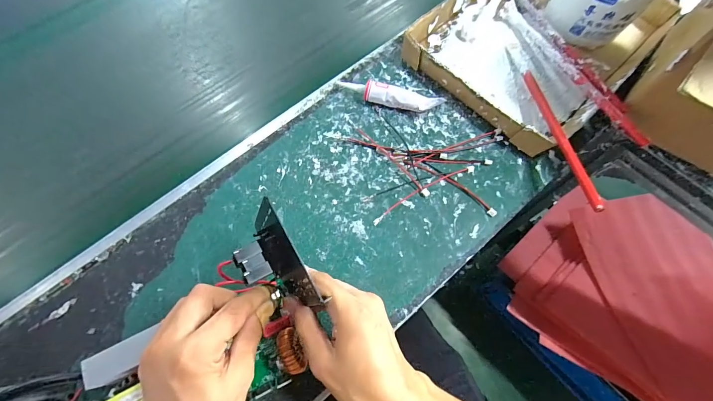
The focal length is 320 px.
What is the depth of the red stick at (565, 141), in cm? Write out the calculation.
Endpoints: (523, 73), (602, 211)
True size: about 17.5 cm
Size in the image = sqrt((602 - 523)^2 + (211 - 73)^2) = 159 px
Depth = focal length * true size / size in the image = 320 * 17.5 / 159 = 35.2 cm
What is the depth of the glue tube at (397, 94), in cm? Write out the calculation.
Endpoints: (335, 82), (438, 105)
True size: about 13.3 cm
Size in the image = sqrt((438 - 335)^2 + (105 - 82)^2) = 106 px
Depth = focal length * true size / size in the image = 320 * 13.3 / 106 = 40.2 cm
